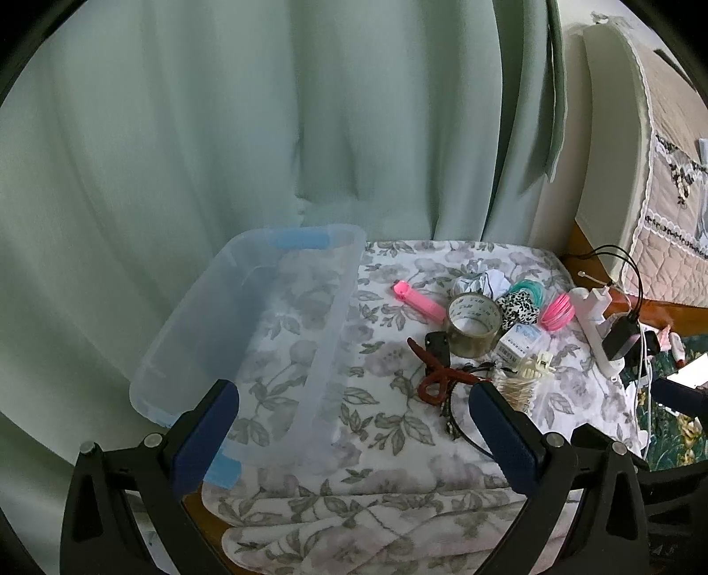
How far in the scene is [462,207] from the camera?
47.0cm

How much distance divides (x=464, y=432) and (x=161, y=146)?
54.2 cm

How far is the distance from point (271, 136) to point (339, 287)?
0.334m

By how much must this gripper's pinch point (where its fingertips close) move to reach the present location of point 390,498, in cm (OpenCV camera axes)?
(4.0, 16.8, 9.7)

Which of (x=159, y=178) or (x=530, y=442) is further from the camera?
(x=159, y=178)

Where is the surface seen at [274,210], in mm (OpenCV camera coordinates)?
(-155, -184, 501)

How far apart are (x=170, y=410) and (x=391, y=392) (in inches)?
10.86

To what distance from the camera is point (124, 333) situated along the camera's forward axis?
24.2cm

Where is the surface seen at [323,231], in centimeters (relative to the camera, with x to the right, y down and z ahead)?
(-3.8, -9.6, 35.3)

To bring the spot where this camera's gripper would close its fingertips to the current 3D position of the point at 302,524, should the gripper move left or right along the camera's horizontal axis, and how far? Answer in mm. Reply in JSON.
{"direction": "left", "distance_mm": 51}

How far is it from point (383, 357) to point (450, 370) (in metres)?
0.105

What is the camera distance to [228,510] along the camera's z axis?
9.12 inches

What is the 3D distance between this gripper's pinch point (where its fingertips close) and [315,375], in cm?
7.6

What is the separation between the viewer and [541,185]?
41.4 centimetres

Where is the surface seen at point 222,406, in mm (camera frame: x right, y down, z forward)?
(-48, 38, 88)

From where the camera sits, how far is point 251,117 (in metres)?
0.349

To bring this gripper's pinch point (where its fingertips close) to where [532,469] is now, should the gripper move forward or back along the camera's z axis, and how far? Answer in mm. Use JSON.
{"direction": "back", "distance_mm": 76}

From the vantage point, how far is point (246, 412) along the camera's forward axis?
34.3cm

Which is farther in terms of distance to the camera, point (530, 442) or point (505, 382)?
point (505, 382)

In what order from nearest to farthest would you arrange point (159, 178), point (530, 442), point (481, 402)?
point (530, 442)
point (481, 402)
point (159, 178)

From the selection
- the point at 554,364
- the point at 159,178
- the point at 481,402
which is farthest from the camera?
the point at 554,364

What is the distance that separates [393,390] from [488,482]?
174mm

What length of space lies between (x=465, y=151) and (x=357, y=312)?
1.095 ft

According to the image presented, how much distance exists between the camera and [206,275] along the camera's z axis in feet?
1.057

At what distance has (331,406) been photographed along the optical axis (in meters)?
0.337

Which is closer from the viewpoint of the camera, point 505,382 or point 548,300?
point 505,382

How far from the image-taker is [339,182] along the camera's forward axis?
0.482 meters
